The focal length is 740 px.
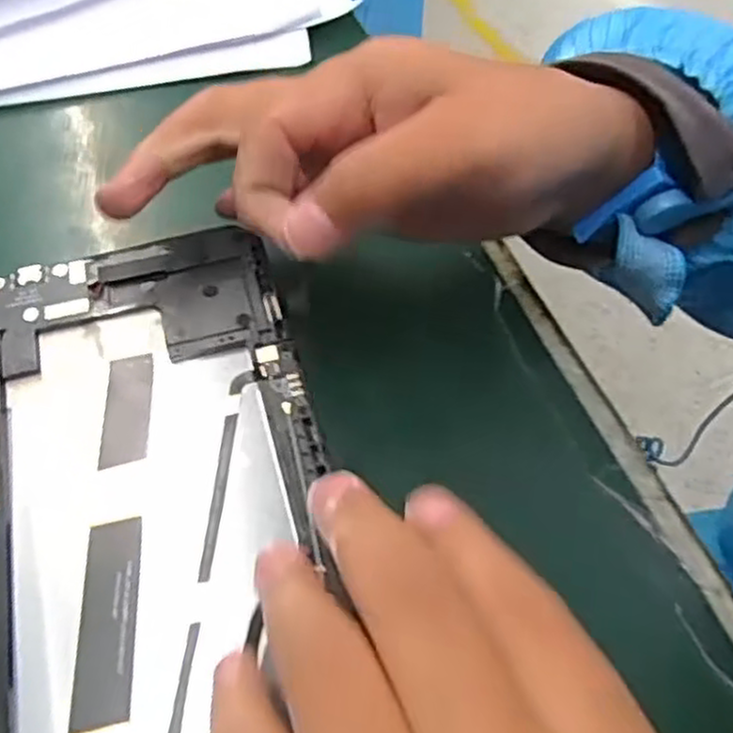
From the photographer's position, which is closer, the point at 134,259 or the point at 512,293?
the point at 134,259

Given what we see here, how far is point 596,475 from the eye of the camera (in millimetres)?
233

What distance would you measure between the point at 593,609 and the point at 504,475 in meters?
0.041

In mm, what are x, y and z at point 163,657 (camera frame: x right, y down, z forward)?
(-49, 68, 174)

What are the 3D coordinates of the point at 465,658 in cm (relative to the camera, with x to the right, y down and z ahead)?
(1.4, 4.3, 11.9)

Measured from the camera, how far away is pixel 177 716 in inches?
6.62

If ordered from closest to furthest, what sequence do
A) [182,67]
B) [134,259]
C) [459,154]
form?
[459,154]
[134,259]
[182,67]

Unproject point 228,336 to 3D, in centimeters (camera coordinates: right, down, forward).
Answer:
(-4.2, -0.9, 21.5)

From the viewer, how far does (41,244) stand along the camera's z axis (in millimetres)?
261

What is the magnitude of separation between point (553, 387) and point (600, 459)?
0.025 metres

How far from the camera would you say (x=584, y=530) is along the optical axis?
0.227m

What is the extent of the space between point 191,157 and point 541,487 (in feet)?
0.462

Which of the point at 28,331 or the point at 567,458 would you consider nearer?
the point at 28,331

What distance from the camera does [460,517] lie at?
162 millimetres

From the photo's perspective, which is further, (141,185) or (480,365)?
(480,365)

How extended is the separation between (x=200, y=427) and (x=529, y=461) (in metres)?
0.099

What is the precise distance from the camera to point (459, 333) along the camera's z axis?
0.254m

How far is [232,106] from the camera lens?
8.01 inches

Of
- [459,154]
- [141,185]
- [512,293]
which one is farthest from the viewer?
[512,293]

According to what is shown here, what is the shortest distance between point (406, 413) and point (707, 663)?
98 millimetres

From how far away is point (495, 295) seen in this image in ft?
0.858

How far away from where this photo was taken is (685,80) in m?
0.223

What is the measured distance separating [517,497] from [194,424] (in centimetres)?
9.8
